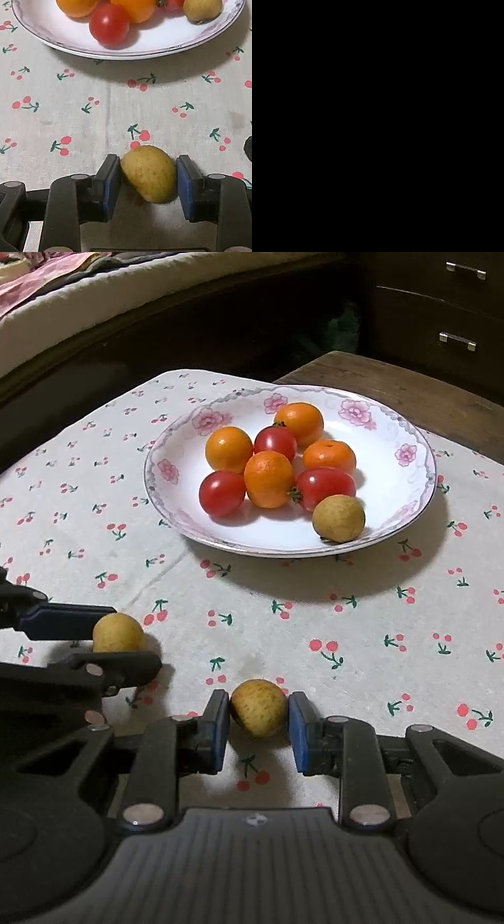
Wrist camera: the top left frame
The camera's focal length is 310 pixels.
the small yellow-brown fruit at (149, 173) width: 2.9 cm
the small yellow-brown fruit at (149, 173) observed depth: 14.0 cm
